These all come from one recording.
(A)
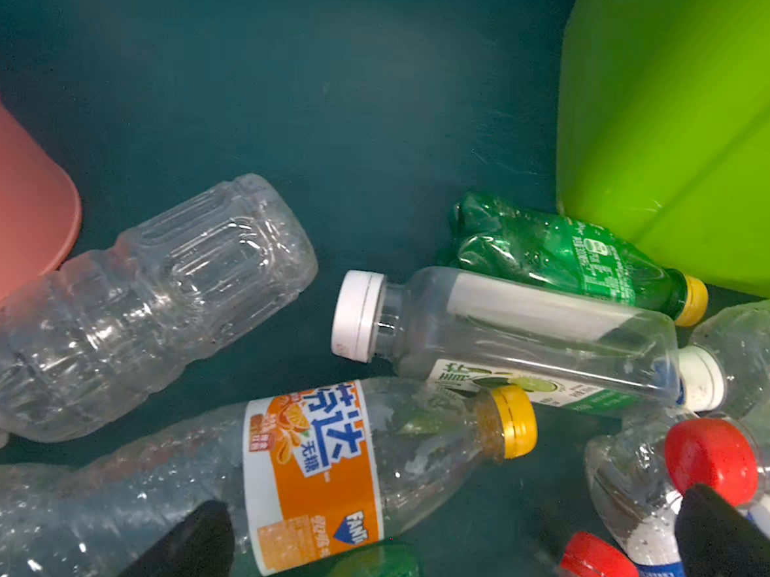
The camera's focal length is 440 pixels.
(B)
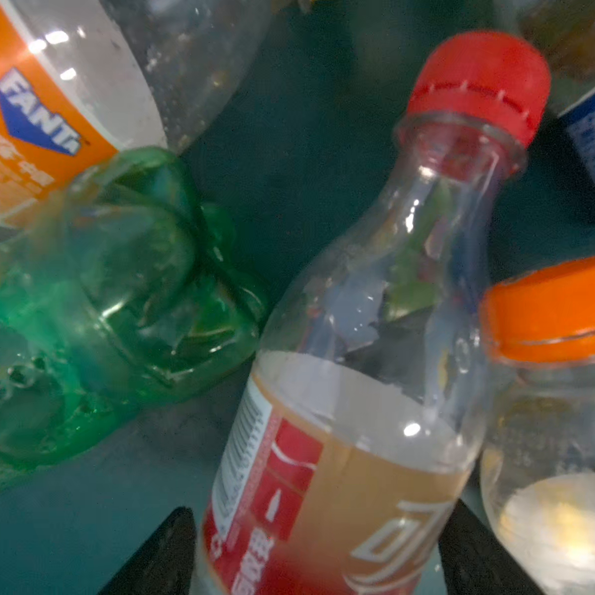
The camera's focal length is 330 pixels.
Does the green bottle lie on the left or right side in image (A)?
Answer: right
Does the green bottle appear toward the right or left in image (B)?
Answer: left
